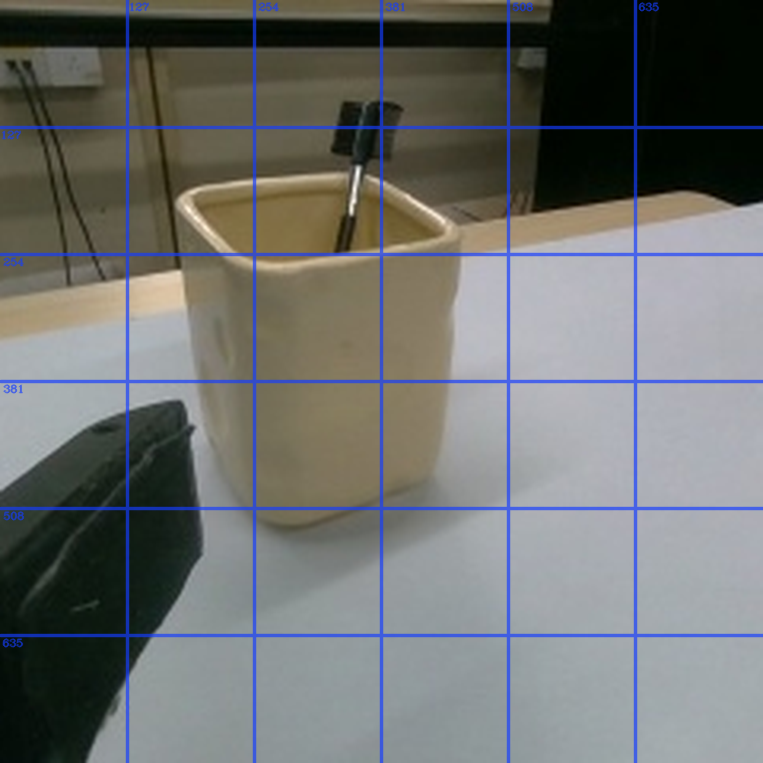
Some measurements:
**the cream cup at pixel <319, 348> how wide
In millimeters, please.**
95 millimetres

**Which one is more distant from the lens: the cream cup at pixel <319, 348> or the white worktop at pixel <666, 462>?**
the white worktop

